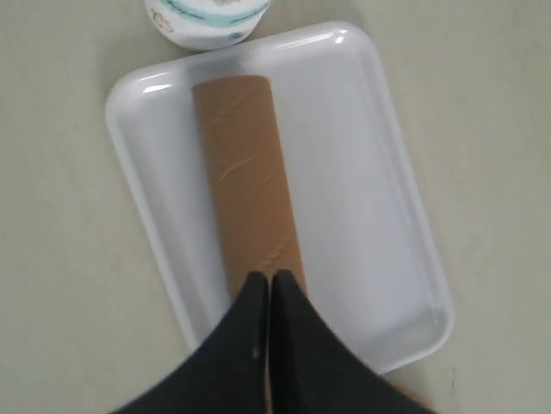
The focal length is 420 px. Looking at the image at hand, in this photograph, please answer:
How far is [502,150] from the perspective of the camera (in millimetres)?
345

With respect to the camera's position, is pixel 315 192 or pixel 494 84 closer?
pixel 315 192

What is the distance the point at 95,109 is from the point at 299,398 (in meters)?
0.264

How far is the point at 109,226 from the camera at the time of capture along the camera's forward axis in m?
0.285

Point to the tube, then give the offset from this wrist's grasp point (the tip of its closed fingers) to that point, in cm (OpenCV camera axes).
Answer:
[244, 190], offset (-1.7, -3.1, 13.5)

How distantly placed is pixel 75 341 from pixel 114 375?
35mm

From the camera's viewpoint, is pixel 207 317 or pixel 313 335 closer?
pixel 313 335

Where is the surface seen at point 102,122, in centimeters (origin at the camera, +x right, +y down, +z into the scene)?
(-11.4, -4.4, 28.3)

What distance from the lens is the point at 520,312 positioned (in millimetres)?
351

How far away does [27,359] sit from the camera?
0.907ft

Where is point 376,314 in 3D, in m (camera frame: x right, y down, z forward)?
(0.078, 0.095, 0.324)

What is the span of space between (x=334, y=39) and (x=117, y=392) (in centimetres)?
28.8

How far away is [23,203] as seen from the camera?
27.4cm

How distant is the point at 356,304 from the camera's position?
12.63 inches

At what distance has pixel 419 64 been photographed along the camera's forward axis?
0.329 meters

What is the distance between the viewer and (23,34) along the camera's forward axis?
0.272 meters

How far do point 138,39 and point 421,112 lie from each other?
0.701ft

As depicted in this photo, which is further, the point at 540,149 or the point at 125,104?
the point at 540,149
